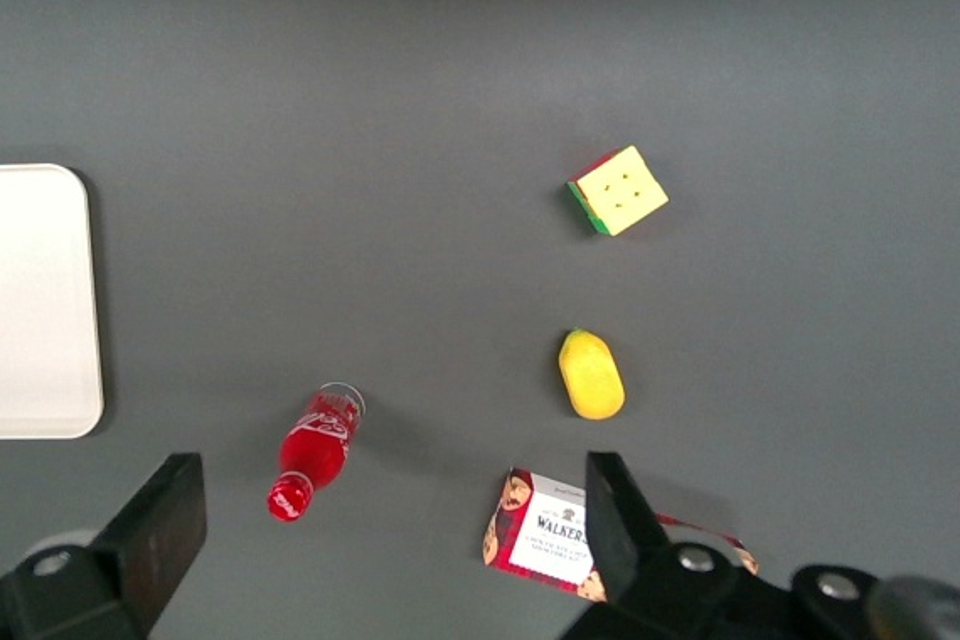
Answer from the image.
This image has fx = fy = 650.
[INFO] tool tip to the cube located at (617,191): 17.2 inches.
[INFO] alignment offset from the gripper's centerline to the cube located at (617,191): 6.5 inches right, then 1.8 inches up.
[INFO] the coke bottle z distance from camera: 19.7 inches.
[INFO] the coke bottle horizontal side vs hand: Left.
